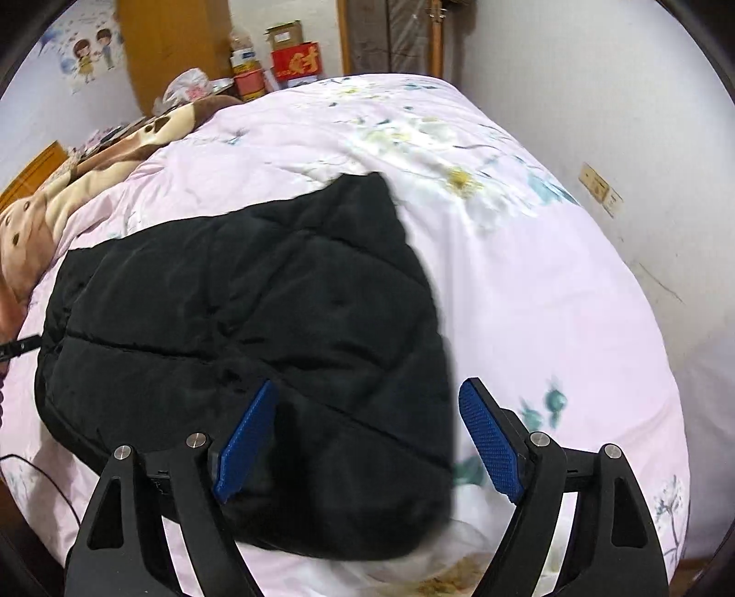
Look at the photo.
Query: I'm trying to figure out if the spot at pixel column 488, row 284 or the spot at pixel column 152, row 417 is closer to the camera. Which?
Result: The spot at pixel column 152, row 417 is the nearer one.
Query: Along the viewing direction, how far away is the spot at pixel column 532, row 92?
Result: Close to 37.2 inches.
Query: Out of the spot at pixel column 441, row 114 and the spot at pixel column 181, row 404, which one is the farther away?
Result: the spot at pixel column 441, row 114
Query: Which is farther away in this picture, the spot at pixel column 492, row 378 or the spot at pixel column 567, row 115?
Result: Probably the spot at pixel column 567, row 115.
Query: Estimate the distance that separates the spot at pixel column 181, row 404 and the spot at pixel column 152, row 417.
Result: approx 1.0 inches
